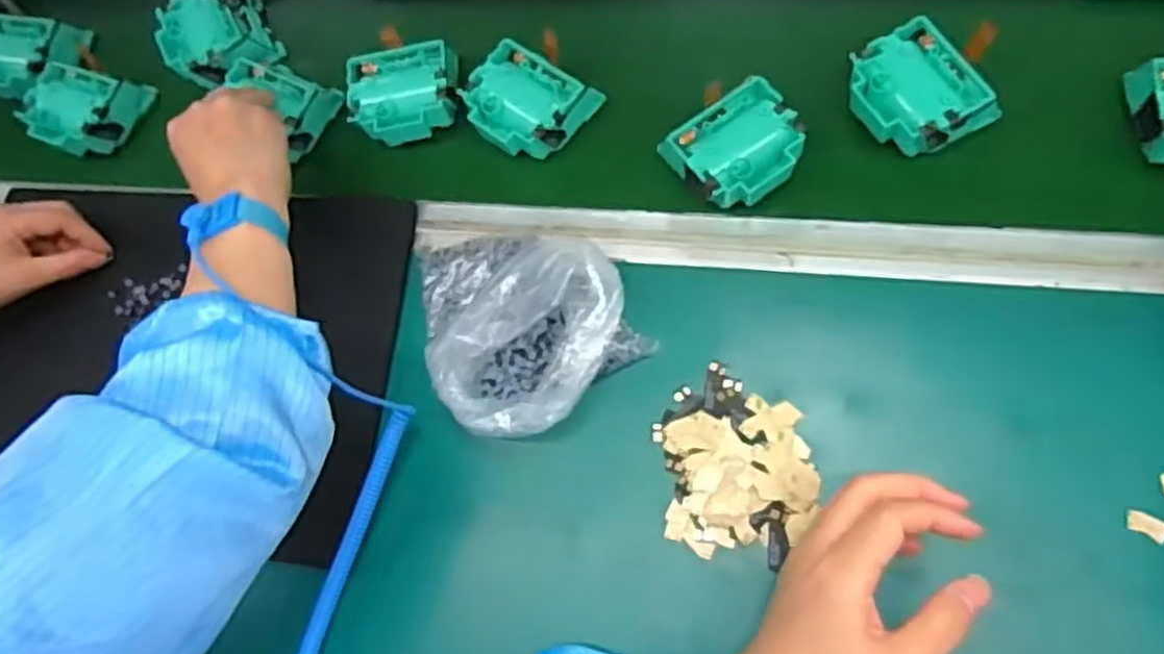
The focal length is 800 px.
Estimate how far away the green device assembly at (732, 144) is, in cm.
52.0
